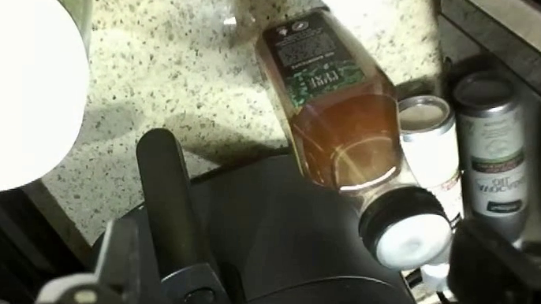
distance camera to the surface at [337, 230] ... 415 millimetres
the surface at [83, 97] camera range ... 222 millimetres
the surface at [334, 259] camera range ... 392 millimetres
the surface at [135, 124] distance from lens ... 455 millimetres
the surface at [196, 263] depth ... 345 millimetres
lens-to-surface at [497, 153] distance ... 494 millimetres
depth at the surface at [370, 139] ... 322 millimetres
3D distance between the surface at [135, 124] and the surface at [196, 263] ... 156 millimetres
